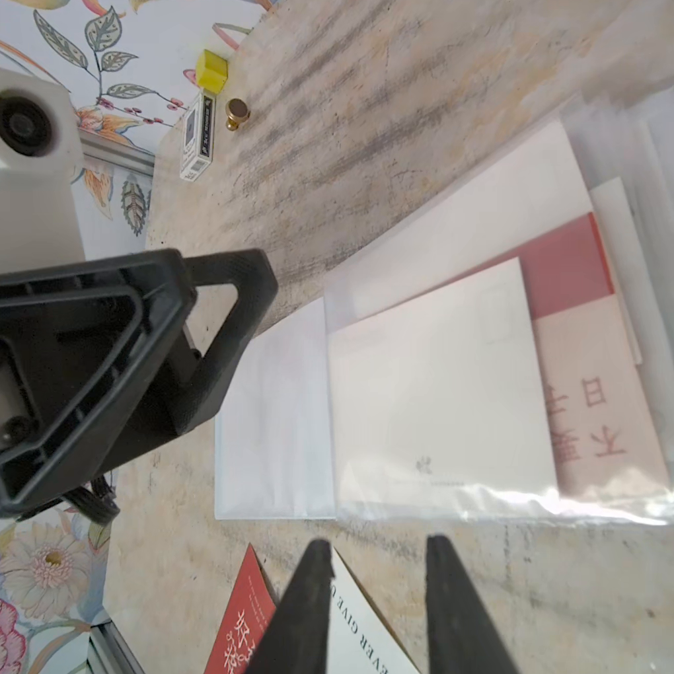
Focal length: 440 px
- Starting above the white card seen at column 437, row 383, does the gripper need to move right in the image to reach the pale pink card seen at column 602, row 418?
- Yes.
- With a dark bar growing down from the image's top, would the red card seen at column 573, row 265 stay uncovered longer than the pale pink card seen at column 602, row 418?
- No.
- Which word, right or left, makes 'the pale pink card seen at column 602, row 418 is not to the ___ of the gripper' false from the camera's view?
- Right.
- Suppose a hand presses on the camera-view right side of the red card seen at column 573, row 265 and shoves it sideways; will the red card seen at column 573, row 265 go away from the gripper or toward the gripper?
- Toward the gripper.
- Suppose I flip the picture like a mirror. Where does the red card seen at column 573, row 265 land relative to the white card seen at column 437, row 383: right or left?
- Left.
